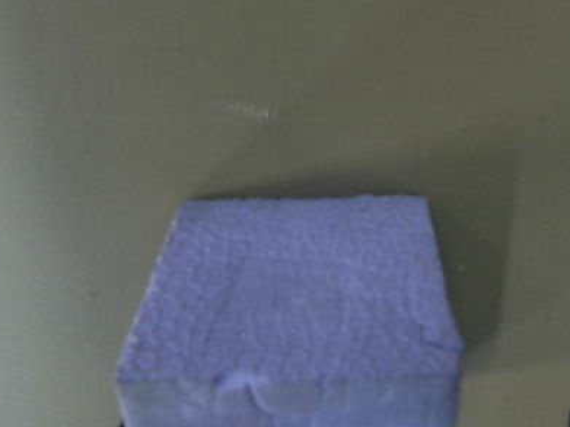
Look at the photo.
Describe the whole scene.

A light purple block with a bumpy, foam-like texture sits at the bottom of the view, partly cut off by the edge of the picture. The surface around it is plain and grey-brown, with a few small marks, and soft shadows fall beside and behind the block. The image is dim and a little blurry.

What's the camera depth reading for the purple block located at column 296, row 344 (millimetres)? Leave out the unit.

116

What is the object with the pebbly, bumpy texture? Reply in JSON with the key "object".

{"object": "foam block"}

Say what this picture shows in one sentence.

A purple block that looks like foam sits on a plain, dull grey-brown surface.

